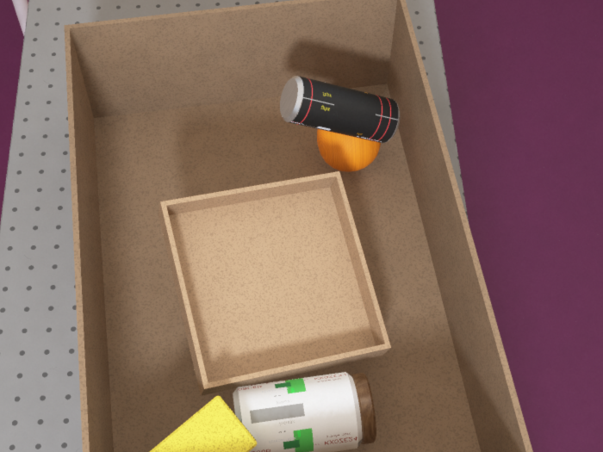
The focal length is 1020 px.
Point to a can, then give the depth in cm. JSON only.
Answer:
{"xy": [339, 109], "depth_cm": 114.4}

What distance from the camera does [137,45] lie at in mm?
1220

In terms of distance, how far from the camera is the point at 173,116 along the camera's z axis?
132.3 centimetres

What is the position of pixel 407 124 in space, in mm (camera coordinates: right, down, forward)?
(130, -125, 1257)

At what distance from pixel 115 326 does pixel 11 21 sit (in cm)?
138.0

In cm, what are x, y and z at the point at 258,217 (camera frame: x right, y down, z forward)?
(-4.8, -1.0, 113.5)

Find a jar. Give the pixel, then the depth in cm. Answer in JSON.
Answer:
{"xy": [307, 416], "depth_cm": 102.4}

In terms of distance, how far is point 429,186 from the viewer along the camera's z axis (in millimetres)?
1174

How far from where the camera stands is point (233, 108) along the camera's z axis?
52.38 inches

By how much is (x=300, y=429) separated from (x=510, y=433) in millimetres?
209

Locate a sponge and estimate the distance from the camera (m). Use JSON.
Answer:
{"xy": [200, 449], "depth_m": 0.979}

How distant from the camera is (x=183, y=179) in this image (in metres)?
1.271

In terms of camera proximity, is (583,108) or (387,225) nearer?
(387,225)

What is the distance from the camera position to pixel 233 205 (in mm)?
1134

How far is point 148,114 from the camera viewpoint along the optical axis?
52.17 inches

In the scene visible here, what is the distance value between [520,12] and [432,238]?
131.6 centimetres

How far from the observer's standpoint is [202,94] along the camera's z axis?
131.4 cm

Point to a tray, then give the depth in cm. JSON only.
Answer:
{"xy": [271, 281], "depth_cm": 111.1}

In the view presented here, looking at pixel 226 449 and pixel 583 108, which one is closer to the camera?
pixel 226 449

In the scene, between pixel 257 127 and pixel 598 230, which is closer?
pixel 257 127

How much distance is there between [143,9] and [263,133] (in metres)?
0.278
